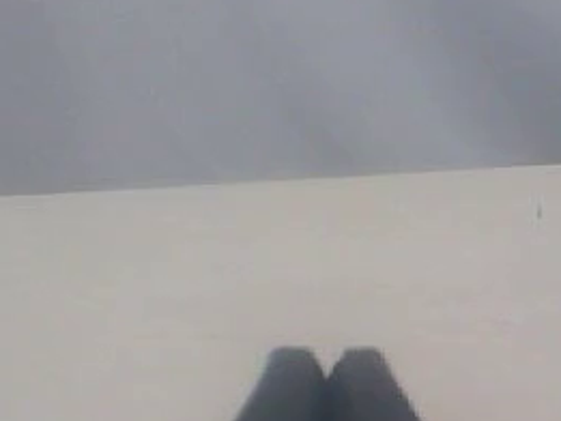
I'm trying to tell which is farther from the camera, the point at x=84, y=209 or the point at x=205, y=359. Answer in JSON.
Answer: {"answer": "point at x=84, y=209"}
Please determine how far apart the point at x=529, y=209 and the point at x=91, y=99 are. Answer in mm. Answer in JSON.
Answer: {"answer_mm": 408}
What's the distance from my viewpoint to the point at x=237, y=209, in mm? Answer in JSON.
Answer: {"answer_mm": 678}
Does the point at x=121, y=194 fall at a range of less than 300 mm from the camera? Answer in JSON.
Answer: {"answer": false}
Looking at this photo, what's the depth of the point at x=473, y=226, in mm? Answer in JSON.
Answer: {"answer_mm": 645}
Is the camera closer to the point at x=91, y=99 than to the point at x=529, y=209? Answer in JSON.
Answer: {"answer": false}
